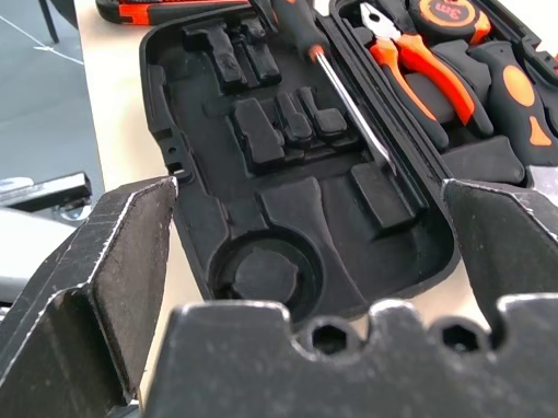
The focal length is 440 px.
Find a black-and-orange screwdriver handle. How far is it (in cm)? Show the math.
Location: (516, 106)
Edges: (493, 117), (538, 97)
Size in the image = sqrt((538 - 493)^2 + (117 - 97)^2) = 49 px
True size: about 3.4 cm
Depth = focal length * true size / size in the image = 440 * 3.4 / 49 = 30.5 cm
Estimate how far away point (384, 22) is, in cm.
33.8
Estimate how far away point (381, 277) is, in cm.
23.3
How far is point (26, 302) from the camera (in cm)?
5.8
